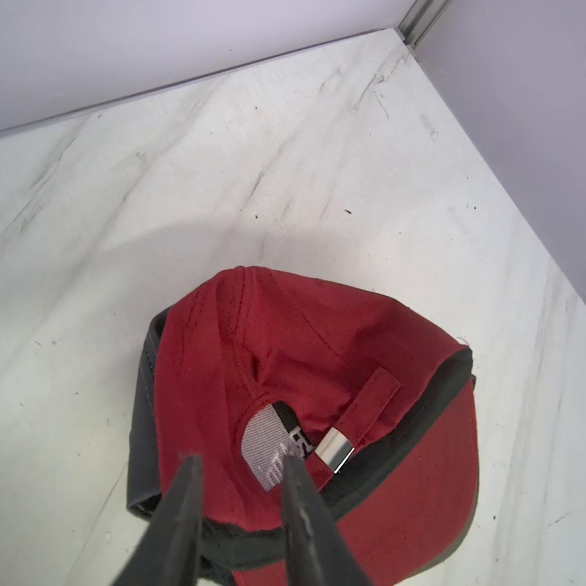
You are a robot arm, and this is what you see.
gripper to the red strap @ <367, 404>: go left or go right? Right
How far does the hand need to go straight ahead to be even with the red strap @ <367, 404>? 96 mm
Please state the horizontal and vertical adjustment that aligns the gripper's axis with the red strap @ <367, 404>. 79 mm right, 70 mm down
